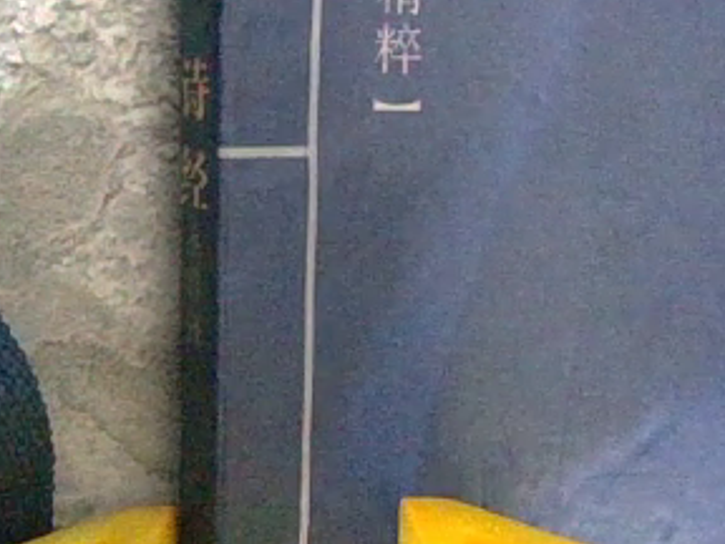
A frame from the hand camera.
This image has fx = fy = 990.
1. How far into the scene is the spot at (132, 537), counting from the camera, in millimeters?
82 mm.
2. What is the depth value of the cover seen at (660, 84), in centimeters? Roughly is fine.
11 cm.
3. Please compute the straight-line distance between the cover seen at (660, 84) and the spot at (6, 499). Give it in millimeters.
76 mm.
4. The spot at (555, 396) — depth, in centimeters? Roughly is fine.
11 cm.
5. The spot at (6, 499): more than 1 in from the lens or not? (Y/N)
Y.
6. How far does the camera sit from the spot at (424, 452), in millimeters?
98 mm.
